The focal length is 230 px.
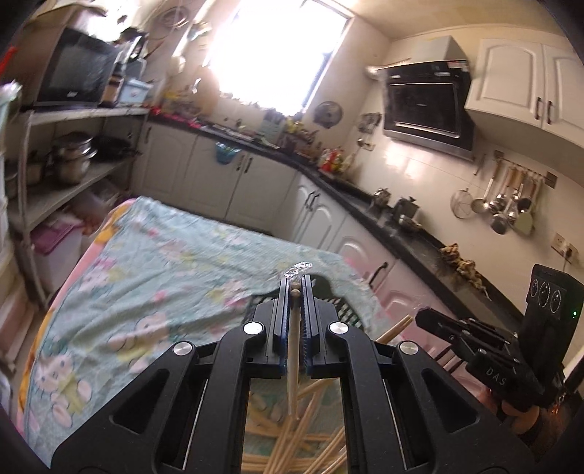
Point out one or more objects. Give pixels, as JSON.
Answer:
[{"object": "chopstick", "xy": [292, 368]}]

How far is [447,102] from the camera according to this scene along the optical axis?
0.91 meters

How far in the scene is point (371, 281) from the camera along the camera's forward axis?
30.76 inches

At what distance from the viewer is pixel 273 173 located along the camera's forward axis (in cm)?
168.9

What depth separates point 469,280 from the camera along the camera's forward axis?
74.3cm

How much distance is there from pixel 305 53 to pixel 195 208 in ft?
6.24

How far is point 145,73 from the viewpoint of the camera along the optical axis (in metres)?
1.16

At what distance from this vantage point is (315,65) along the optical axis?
1873 millimetres

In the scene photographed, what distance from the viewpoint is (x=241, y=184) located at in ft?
5.46

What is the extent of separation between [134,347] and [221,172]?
4.943 ft

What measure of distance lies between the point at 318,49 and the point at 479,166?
77.42 inches

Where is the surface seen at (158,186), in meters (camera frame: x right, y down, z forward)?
(-1.018, -0.349, 1.484)

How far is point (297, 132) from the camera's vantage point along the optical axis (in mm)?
2027

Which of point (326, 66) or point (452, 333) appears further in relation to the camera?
point (326, 66)

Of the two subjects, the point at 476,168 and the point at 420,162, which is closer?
the point at 476,168

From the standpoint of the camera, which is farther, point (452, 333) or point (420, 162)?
point (420, 162)

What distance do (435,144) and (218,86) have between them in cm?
184.8

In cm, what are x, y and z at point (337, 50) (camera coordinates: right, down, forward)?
(49.0, -193.7, 177.1)
